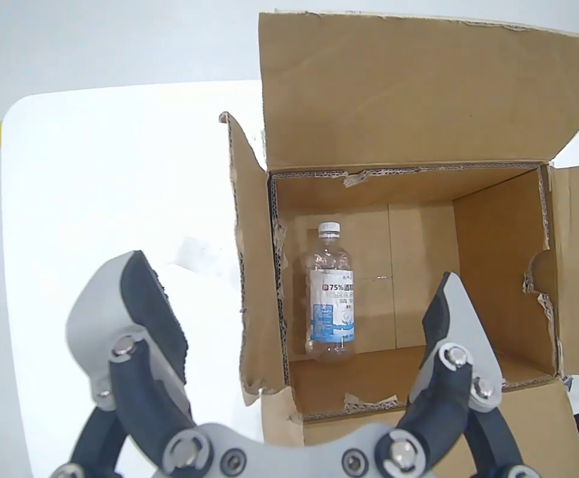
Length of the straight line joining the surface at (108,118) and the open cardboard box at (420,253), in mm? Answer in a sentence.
I'd say 509 millimeters.

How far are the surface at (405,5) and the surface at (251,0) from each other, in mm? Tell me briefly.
Around 625 millimeters.

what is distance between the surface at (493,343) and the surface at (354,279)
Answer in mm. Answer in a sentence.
The distance is about 209 millimeters.

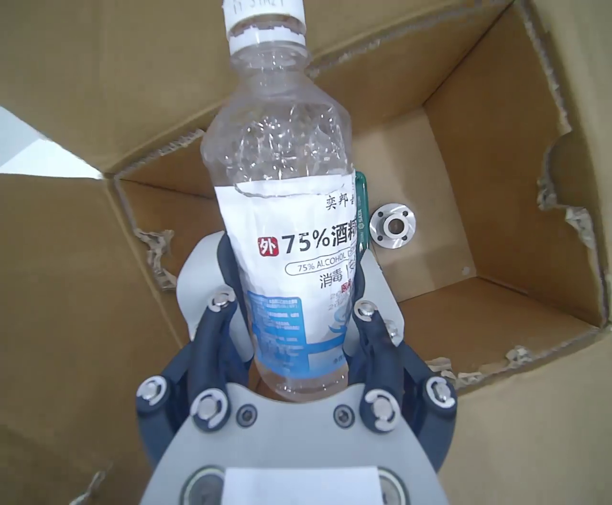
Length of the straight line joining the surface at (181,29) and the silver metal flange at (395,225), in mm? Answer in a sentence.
I'd say 262 millimeters.

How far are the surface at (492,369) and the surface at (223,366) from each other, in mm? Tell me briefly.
Around 197 millimeters.

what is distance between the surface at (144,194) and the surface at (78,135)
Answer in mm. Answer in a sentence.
The distance is about 64 millimeters.

